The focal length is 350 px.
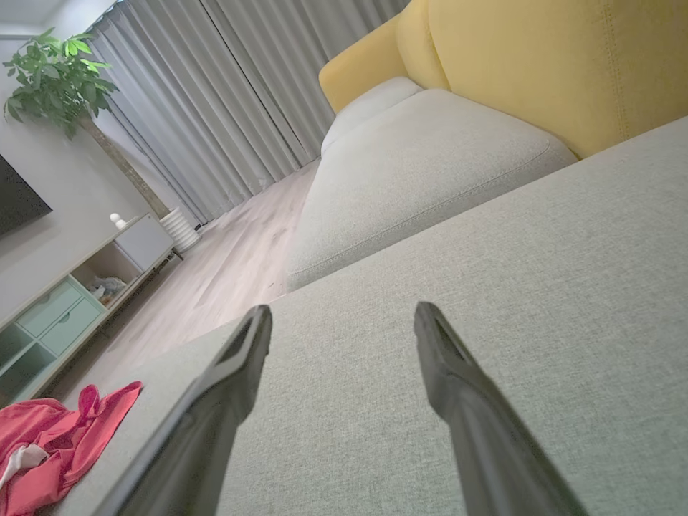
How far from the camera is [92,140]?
3314 millimetres

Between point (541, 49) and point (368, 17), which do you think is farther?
point (368, 17)

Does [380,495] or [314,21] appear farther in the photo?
[314,21]

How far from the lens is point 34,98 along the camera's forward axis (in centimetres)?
272.1

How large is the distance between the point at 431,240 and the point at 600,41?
0.343 metres

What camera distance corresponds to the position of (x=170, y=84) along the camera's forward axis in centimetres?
355.2

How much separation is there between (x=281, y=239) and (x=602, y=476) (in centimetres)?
203.2

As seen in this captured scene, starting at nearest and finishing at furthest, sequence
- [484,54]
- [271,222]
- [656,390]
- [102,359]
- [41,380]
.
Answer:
[656,390] < [484,54] < [41,380] < [102,359] < [271,222]

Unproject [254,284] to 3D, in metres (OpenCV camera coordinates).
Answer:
(-0.442, 0.135, 1.728)

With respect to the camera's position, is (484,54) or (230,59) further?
(230,59)

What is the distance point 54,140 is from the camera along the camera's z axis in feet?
9.640

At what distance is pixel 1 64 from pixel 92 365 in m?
2.619

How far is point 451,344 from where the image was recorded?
0.092m

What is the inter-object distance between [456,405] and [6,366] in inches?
95.90

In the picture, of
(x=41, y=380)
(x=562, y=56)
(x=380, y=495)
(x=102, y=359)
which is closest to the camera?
(x=380, y=495)

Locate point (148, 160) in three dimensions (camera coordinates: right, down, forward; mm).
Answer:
(-2134, -1065, 3900)

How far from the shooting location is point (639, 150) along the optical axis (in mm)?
367

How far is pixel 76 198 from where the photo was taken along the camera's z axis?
113.31 inches

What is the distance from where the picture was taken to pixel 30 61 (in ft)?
8.872

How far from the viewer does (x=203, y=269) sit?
2529mm

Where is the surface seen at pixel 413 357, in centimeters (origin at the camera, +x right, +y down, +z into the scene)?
(5.4, 7.8, 27.1)

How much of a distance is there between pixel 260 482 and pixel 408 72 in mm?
2554

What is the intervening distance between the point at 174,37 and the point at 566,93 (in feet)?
12.591
